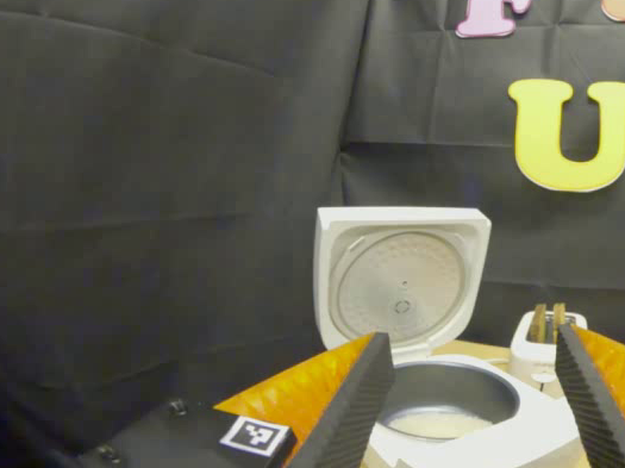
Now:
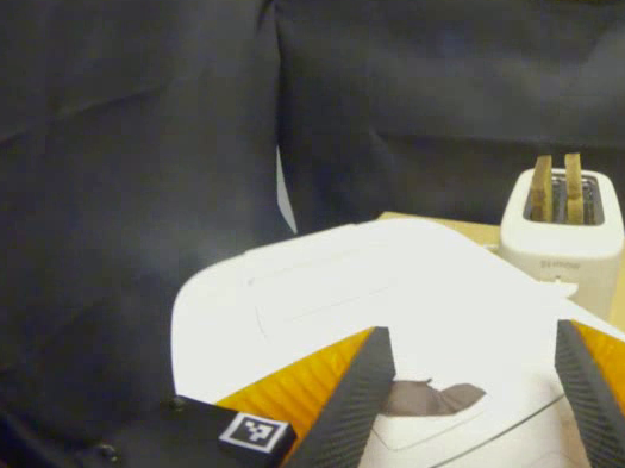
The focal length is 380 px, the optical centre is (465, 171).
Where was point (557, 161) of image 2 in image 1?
[549, 307]
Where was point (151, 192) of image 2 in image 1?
[233, 292]
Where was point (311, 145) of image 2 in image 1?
hidden
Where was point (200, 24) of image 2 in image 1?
[287, 168]
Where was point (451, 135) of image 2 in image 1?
hidden
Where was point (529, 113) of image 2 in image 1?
[533, 268]
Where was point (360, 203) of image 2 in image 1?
hidden
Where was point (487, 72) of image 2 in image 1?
[505, 236]
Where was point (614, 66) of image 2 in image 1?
[597, 234]
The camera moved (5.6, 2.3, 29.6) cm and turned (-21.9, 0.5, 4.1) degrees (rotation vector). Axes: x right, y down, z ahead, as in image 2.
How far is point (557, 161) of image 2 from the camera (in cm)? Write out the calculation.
Same point in image 1: (549, 307)
Lens distortion: too large to triangulate
Depth ≈ 75.0 cm
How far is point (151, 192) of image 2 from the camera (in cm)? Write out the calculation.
Same point in image 1: (233, 292)
Lens distortion: too large to triangulate
Depth ≈ 59.2 cm
